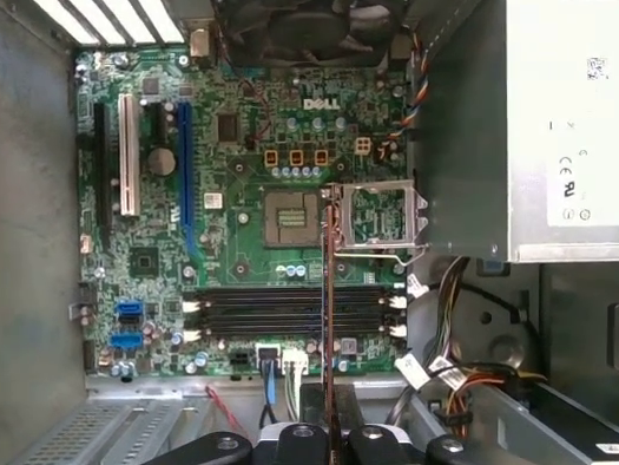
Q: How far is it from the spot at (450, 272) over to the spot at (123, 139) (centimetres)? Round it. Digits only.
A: 26
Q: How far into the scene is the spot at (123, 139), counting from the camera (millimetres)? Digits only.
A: 329
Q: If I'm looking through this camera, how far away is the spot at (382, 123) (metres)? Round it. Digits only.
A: 0.35
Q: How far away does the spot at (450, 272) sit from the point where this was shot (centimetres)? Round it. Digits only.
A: 35
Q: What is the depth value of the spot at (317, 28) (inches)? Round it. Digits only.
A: 10
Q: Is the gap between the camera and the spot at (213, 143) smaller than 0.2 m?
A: No
